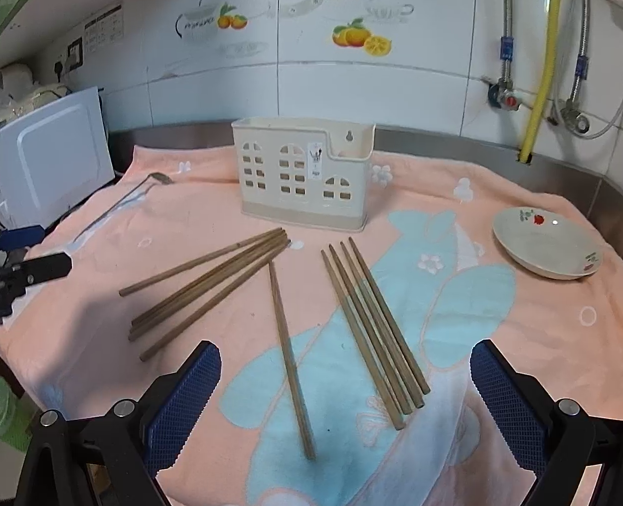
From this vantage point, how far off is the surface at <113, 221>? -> Around 18.0 in.
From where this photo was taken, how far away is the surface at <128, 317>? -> Around 11.8 in.
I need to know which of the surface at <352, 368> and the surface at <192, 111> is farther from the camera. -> The surface at <192, 111>.
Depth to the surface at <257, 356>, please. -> Around 10.5 in.
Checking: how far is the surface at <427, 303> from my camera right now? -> Around 12.2 in.
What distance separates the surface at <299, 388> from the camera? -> Around 9.3 in.
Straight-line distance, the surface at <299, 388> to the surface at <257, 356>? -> Around 2.0 in.
